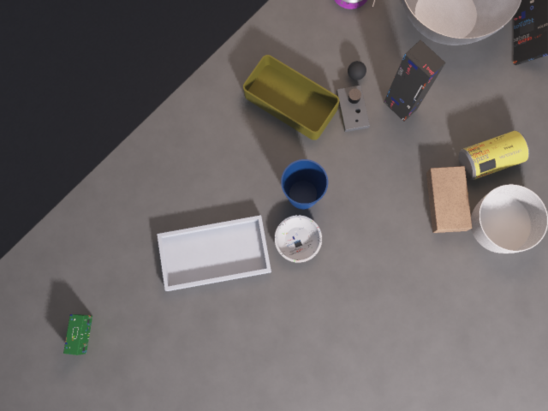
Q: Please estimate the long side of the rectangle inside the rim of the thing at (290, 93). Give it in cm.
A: 18.1
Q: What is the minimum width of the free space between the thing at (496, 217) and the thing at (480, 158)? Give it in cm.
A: 3.6
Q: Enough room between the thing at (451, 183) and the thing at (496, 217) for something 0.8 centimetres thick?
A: nope
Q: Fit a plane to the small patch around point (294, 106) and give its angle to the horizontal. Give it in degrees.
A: 0
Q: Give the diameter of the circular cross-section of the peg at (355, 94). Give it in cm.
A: 2.6
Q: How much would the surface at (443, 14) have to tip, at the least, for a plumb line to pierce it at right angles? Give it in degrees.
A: 0
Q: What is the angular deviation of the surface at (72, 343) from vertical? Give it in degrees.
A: 90
